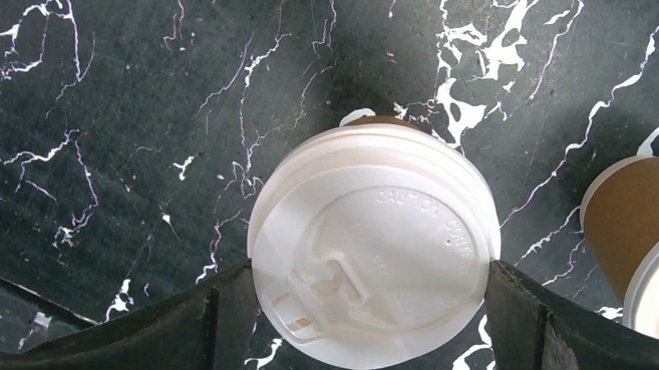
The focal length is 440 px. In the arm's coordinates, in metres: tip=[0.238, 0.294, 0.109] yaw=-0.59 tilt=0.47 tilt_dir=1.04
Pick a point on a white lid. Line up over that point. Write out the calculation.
White lid: at (372, 232)
Spot straight below the gripper: (370, 268)
Gap right in the picture ≈ 0.002 m
Gap up in the picture ≈ 0.019 m
Picture right, in the arm's axes = (cos(yaw), sin(yaw)) = (cos(-0.59), sin(-0.59)) = (0.831, -0.556)
Picture up, in the arm's axes = (-sin(yaw), cos(yaw)) = (0.556, 0.831)
Move = gap right × picture right + gap up × picture up = 0.002 × (0.831, -0.556) + 0.019 × (0.556, 0.831) = (0.012, 0.015) m
Goal = tip + move = (0.238, 0.294) + (0.012, 0.015) = (0.250, 0.309) m
Length of the move = √(0.012² + 0.015²) = 0.019 m
Lined up already (within 0.02 m)? 0.019 < 0.02, so yes
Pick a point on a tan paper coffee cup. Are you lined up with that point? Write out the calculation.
Tan paper coffee cup: at (650, 192)
Spot straight below the gripper: (370, 268)
Gap right in the picture ≈ 0.120 m
Gap up in the picture ≈ 0.011 m
Picture right, in the arm's axes = (cos(yaw), sin(yaw)) = (cos(-0.59), sin(-0.59)) = (0.831, -0.556)
Picture up, in the arm's axes = (-sin(yaw), cos(yaw)) = (0.556, 0.831)
Move = gap right × picture right + gap up × picture up = 0.120 × (0.831, -0.556) + 0.011 × (0.556, 0.831) = (0.106, -0.058) m
Goal = tip + move = (0.238, 0.294) + (0.106, -0.058) = (0.344, 0.236) m
Length of the move = √(0.106² + (-0.058)²) = 0.121 m
Lined up (within 0.02 m)? 0.121 ≥ 0.02, so no
